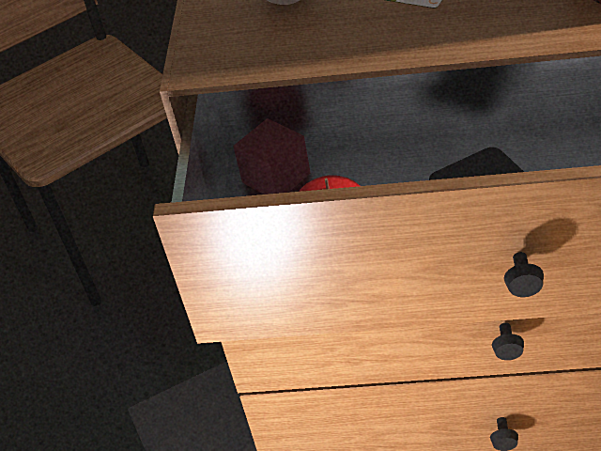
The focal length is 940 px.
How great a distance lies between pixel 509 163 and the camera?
832 millimetres

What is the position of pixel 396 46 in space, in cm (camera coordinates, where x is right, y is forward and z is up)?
(7.5, 73.3, 14.0)

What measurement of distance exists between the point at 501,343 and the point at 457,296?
0.12 m

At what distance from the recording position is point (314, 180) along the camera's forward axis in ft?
2.54

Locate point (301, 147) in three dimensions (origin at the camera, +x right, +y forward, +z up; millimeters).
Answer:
(1, 843, 69)

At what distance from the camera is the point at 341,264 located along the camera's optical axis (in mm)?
681

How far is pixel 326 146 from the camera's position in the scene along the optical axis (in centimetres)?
89.2

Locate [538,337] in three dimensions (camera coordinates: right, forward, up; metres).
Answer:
(0.212, 0.832, -0.100)

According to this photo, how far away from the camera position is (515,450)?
3.192ft

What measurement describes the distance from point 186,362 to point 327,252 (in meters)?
1.71

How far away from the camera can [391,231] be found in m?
0.66

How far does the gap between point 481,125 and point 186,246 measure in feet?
1.11

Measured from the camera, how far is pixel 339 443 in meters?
0.97

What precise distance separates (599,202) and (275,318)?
0.26 metres

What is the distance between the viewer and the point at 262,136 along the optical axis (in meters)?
0.84

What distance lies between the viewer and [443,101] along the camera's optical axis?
851 mm
